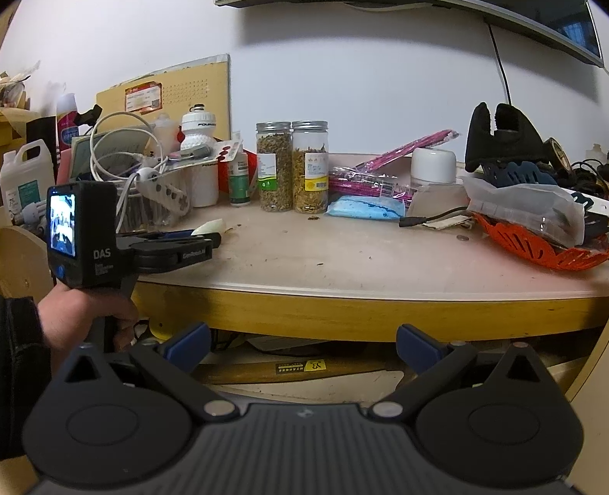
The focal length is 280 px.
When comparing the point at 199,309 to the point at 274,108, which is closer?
the point at 199,309

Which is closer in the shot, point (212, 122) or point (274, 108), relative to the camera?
point (212, 122)

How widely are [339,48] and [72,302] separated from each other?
2.086ft

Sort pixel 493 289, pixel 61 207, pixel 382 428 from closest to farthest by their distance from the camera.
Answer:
pixel 382 428 → pixel 61 207 → pixel 493 289

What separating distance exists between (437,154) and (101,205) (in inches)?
19.14

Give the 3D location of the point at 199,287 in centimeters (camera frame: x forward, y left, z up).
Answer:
(26.0, 10.0, -3.8)

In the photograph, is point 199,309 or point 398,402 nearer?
point 398,402

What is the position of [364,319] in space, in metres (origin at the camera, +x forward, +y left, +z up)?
(0.249, -0.054, -0.065)

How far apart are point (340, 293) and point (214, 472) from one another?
214mm

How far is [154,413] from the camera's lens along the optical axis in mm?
48

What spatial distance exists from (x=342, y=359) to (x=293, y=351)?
0.083 metres

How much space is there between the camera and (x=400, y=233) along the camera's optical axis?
37.2 cm

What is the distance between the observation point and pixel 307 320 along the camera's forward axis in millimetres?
258

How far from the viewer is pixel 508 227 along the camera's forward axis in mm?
258

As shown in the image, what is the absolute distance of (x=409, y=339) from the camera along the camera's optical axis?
0.116m

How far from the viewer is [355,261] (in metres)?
0.297

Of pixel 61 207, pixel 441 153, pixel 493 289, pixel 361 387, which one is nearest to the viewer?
pixel 61 207

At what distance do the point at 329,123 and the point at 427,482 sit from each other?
62.4 cm

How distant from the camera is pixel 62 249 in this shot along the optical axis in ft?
0.533

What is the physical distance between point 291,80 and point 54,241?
55.2cm

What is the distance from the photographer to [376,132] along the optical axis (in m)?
0.568

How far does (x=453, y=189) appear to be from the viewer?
377 millimetres

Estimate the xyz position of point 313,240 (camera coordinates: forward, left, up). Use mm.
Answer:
(354, -11, 9)
